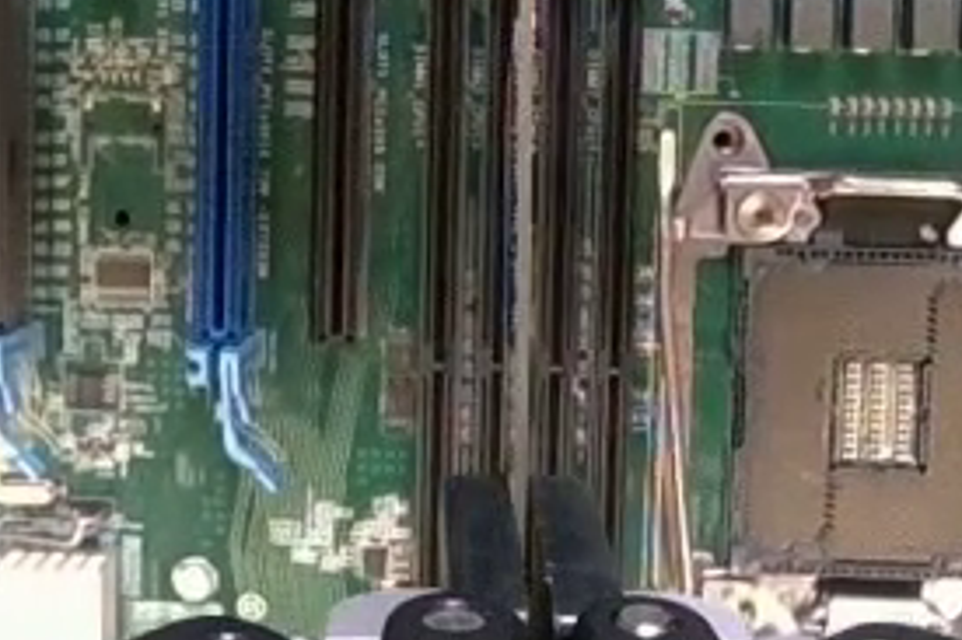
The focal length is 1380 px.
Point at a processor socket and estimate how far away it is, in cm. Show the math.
Pixel: (886, 393)
Opposite edges: (871, 574), (890, 253)
Apparent size = sqrt((890 - 871)**2 + (574 - 253)**2) = 322 px
Actual size ~ 5.7 cm
Distance = focal length * actual size / apparent size = 1380 * 5.7 / 322 = 24.4 cm
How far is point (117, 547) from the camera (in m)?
0.25
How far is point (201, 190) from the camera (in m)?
0.24
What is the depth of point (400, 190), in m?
0.24
